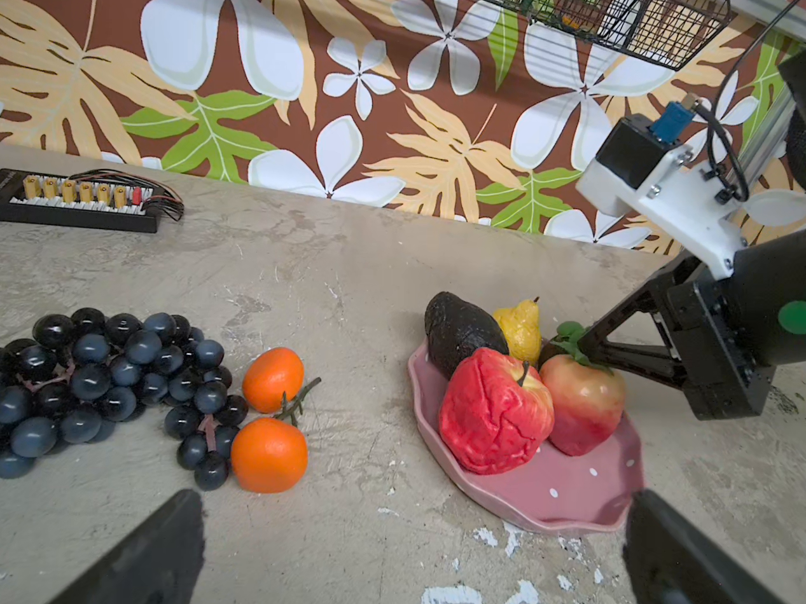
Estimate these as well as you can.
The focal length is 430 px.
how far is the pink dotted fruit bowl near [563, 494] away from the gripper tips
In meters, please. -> 0.251
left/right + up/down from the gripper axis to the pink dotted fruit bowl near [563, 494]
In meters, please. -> right 0.108 and down 0.177
